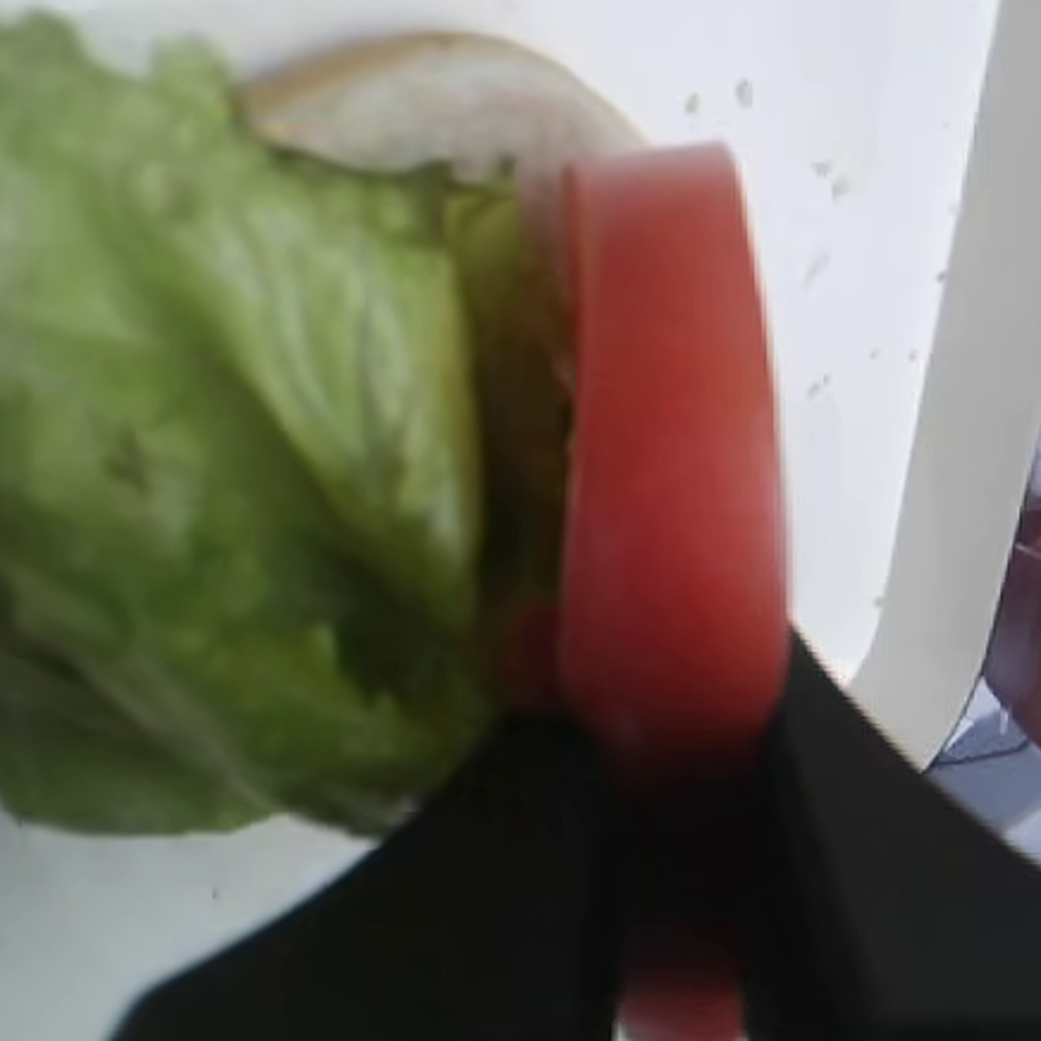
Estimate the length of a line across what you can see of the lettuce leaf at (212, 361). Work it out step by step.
Physical size ≈ 7.1 cm
Edges: (212, 56), (212, 832)
Size in the image = 832 - 56 = 776 px
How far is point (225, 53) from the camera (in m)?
0.111
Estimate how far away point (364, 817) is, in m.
0.098
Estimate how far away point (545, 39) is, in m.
0.139
